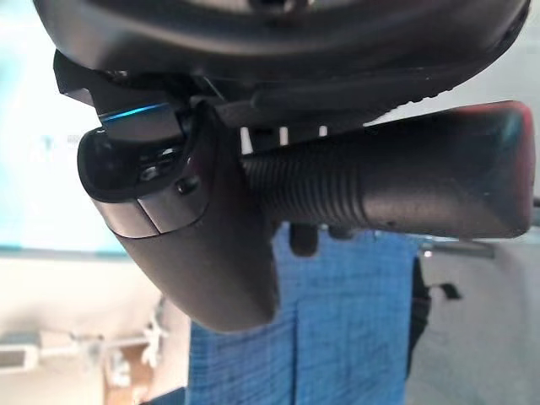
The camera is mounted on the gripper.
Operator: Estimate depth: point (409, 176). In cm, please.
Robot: Roughly 7 cm
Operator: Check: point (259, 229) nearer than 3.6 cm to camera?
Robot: No
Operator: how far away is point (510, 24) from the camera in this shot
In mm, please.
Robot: Roughly 50 mm
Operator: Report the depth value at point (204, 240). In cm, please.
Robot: Roughly 7 cm
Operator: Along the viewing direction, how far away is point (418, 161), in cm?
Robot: Roughly 6 cm
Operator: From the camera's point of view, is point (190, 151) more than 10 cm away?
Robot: No
